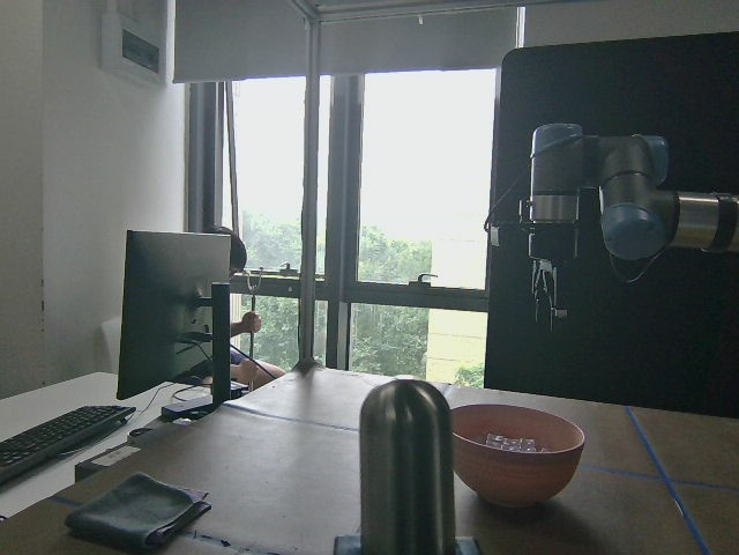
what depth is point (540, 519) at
69 cm

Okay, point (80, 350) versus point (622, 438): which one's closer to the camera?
point (622, 438)

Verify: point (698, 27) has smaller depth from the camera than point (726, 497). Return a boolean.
false

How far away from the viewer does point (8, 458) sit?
97 cm

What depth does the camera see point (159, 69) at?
262 cm

